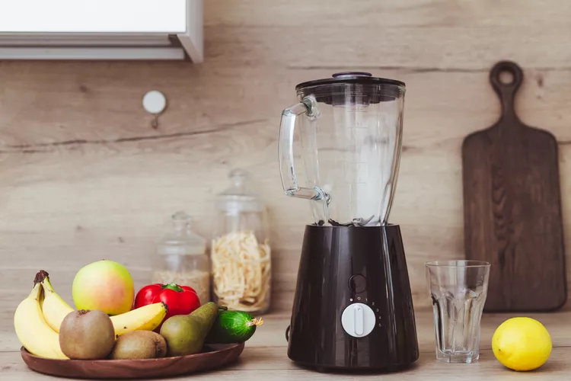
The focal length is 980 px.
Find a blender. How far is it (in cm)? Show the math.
Position in the image: (349, 225)
Edges: (342, 74), (356, 369)
Apparent span = sqrt((356 - 342)^2 + (369 - 74)^2) = 295 px
Actual span: about 38.1 cm
Depth = focal length * actual span / apparent span = 980 * 38.1 / 295 = 126.6 cm
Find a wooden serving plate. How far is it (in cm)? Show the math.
Position in the image: (135, 366)
Edges: (29, 367), (236, 360)
Apparent span = sqrt((236 - 29)^2 + (367 - 360)^2) = 207 px
Actual span: about 25.6 cm
Depth = focal length * actual span / apparent span = 980 * 25.6 / 207 = 121.2 cm
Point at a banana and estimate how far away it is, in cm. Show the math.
Position in the image: (119, 321)
Edges: (42, 305), (162, 320)
Apparent span = sqrt((162 - 42)^2 + (320 - 305)^2) = 121 px
Actual span: about 15.7 cm
Depth = focal length * actual span / apparent span = 980 * 15.7 / 121 = 127.2 cm
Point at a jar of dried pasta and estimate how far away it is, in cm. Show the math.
Position in the image: (240, 248)
Edges: (237, 169), (244, 309)
Apparent span = sqrt((244 - 237)^2 + (309 - 169)^2) = 140 px
Actual span: about 23.3 cm
Depth = focal length * actual span / apparent span = 980 * 23.3 / 140 = 163.1 cm
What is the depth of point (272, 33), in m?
1.724
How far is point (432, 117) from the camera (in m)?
1.726
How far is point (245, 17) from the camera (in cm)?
172.5
